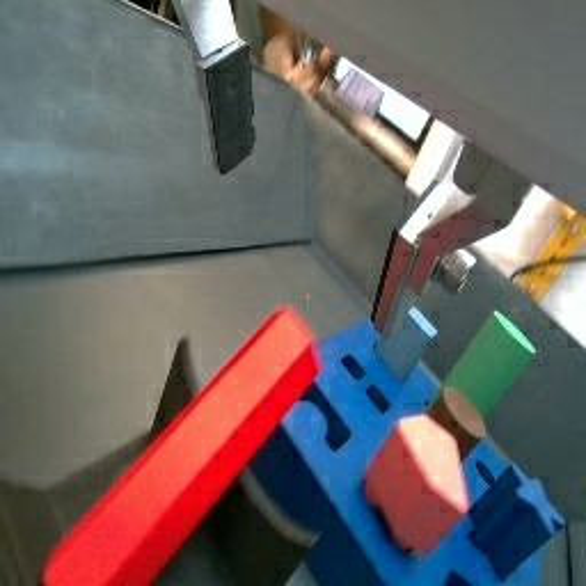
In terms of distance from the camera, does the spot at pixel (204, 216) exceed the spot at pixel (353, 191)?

no

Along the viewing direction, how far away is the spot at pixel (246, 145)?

~16.6 centimeters

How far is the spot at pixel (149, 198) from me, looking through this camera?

~38.7 centimeters

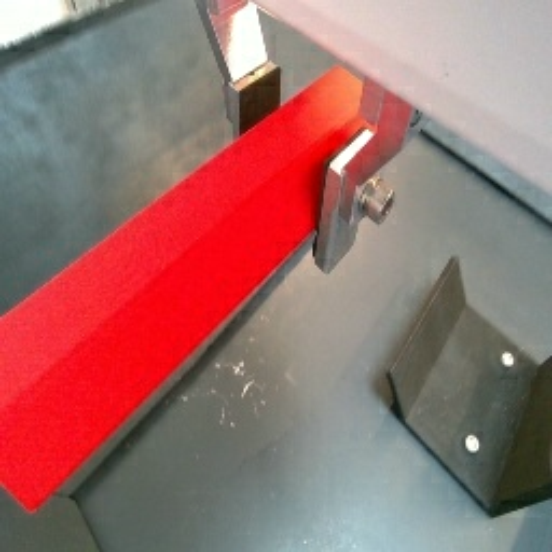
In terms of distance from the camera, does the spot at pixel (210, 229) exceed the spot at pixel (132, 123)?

no

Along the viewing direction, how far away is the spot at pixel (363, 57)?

~7.3 centimeters

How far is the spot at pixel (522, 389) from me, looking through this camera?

~28.6 centimeters

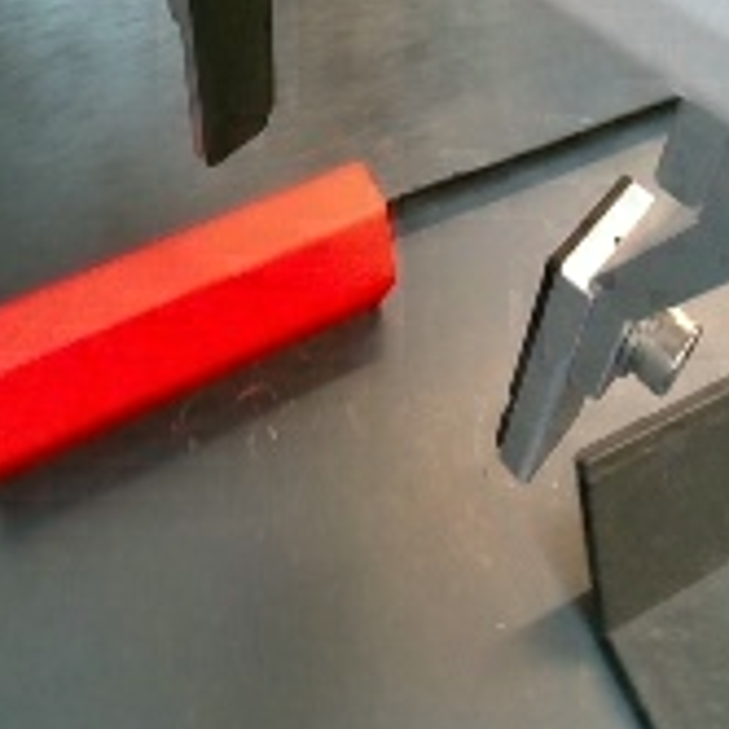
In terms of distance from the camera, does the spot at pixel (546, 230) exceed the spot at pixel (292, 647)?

yes

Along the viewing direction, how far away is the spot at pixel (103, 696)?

~18.8 centimeters

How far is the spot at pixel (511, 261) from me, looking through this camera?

~28.1 centimeters

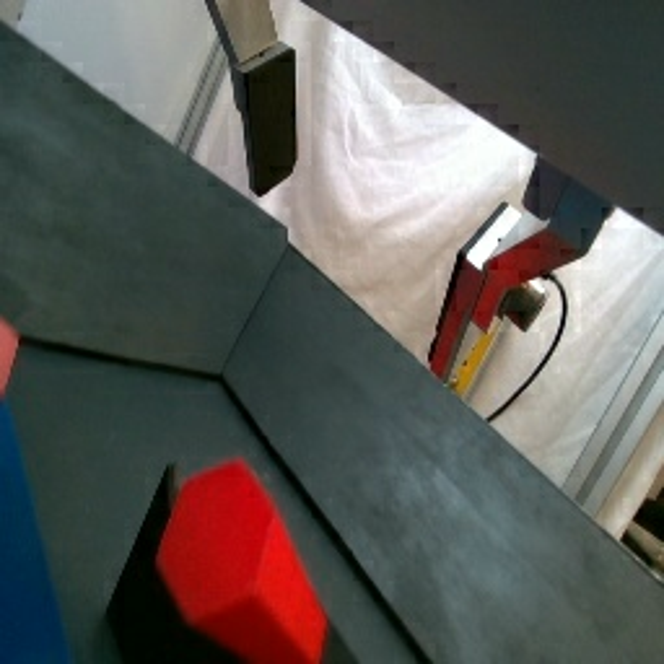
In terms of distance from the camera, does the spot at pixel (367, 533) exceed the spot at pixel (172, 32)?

no

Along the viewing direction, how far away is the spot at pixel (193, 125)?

~94.9 centimeters

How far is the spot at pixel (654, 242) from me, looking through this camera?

~48.8 centimeters

